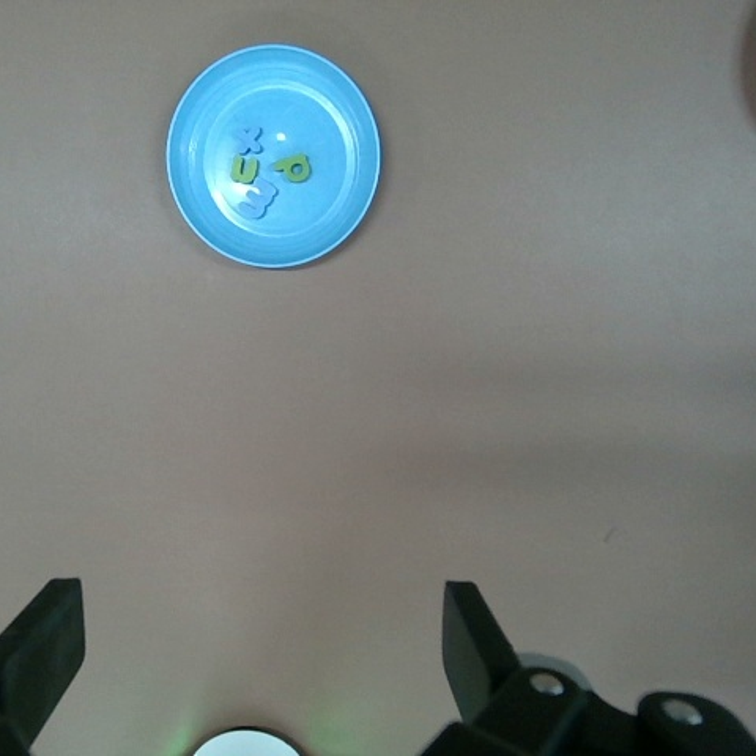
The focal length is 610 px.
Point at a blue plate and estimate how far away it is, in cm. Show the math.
Position in the image: (273, 142)
Edges: (274, 44), (274, 266)
Size in pixels = 266 - 44 = 222 px
Physical size: about 20.0 cm
Depth = focal length * physical size / size in pixels = 610 * 20.0 / 222 = 55.0 cm
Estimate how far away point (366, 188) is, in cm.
57.5
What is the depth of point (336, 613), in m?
0.672
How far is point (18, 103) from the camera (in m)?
0.585
